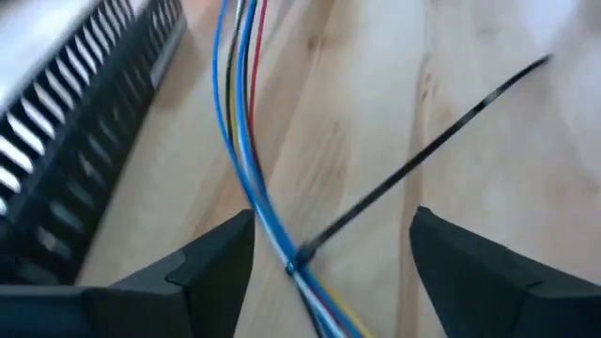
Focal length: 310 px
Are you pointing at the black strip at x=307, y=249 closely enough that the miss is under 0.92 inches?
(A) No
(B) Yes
A

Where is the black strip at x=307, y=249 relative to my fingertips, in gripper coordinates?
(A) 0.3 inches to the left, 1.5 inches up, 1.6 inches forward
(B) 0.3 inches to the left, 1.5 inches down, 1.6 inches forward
B

